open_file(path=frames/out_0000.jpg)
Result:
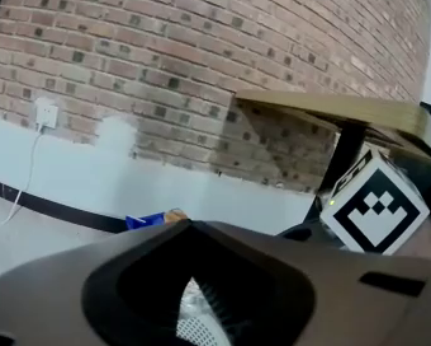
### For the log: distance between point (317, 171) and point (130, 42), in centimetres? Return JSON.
{"value_cm": 107.3}

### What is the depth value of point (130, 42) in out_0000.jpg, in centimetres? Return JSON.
{"value_cm": 51.2}

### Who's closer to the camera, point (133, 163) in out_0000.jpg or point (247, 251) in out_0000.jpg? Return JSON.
{"value": "point (247, 251) in out_0000.jpg"}

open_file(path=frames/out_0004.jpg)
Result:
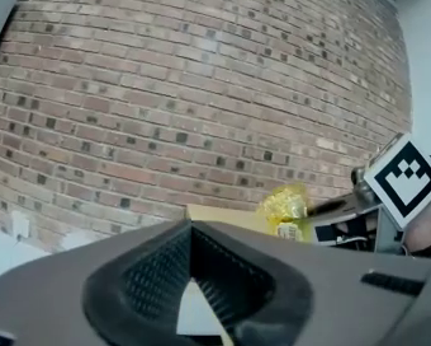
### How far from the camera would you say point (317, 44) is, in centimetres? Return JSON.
{"value_cm": 82.9}

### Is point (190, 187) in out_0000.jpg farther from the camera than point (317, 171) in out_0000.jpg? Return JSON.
{"value": false}

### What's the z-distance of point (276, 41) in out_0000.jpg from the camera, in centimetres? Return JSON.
{"value_cm": 64.5}

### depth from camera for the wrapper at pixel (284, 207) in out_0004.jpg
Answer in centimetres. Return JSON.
{"value_cm": 25.7}

